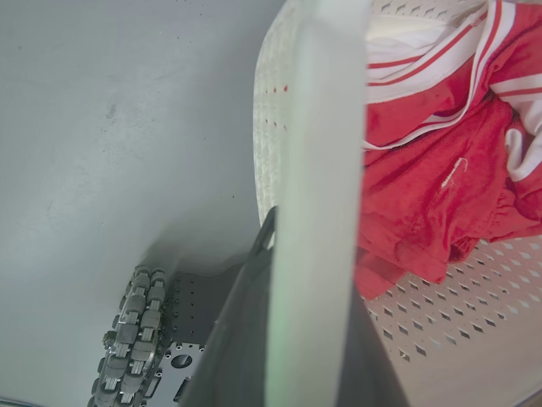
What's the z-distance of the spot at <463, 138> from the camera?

About 18.5 cm.

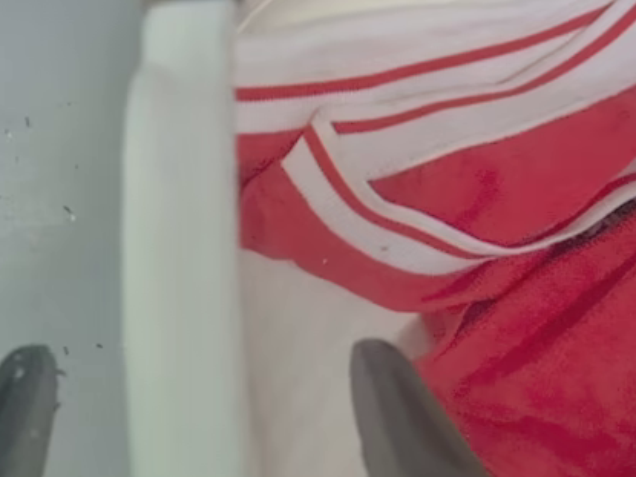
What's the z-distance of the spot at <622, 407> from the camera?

About 22.3 cm.

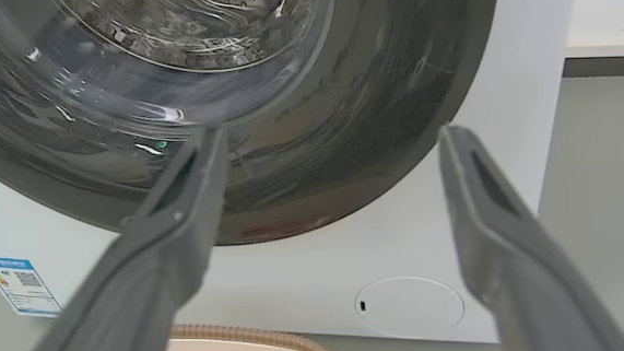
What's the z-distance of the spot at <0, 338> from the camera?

About 76.2 cm.

